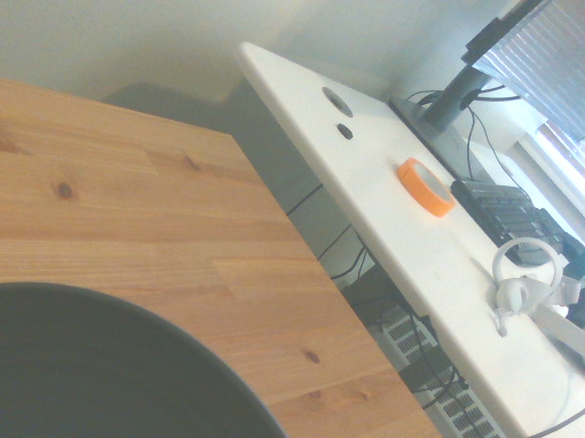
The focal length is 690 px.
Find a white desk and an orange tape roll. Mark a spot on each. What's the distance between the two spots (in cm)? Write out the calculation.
White desk: at (449, 275), depth: about 95.7 cm
Orange tape roll: at (424, 185), depth: about 109.4 cm
Gap in the image plane: about 14.2 cm
Depth gap = 109.4 - 95.7 = 13.7 cm
Distance = sqrt(gap in the image plane^2 + depth gap^2) = sqrt(14.2^2 + 13.7^2) = 19.7 cm
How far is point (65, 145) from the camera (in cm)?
55.2
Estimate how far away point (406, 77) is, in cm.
163.8
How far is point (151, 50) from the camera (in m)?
1.087
